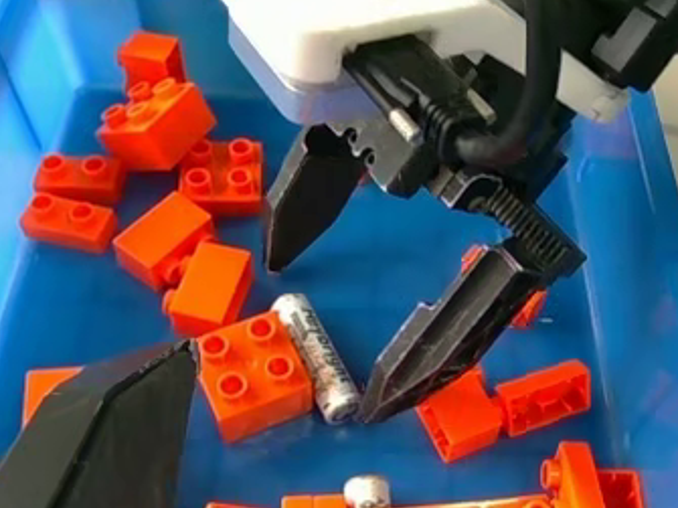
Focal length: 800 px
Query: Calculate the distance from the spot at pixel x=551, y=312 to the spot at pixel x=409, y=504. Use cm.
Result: Roughly 8.4 cm in a straight line.
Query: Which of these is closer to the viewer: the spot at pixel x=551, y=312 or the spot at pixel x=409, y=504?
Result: The spot at pixel x=409, y=504 sits closer.
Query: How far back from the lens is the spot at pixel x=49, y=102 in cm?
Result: Around 30.3 cm.
